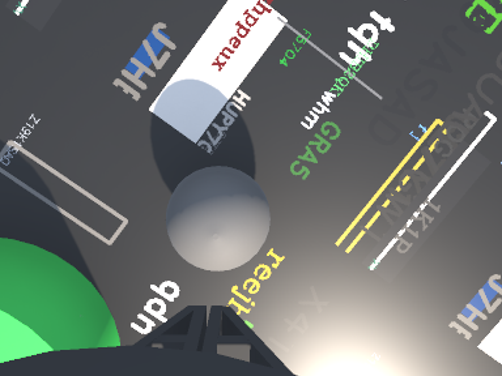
| jaw tips to the ball forward along the gripper's axis (millimetres) | 62 |
